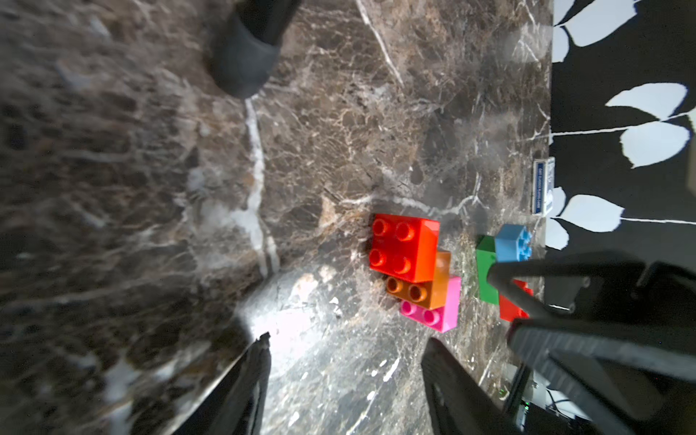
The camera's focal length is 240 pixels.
pixel (99, 34) depth value - 6.7 cm
pixel (62, 288) distance to camera - 6.6 cm
line length pixel (394, 38) to pixel (208, 400) - 18.6 cm
pixel (494, 50) behind pixel (121, 417) (depth) - 19.4 cm
pixel (208, 400) observed depth - 6.5 cm
est. distance pixel (62, 288) to pixel (378, 136) - 14.2 cm
pixel (378, 136) camera depth - 14.8 cm
pixel (394, 38) z-depth - 15.3 cm
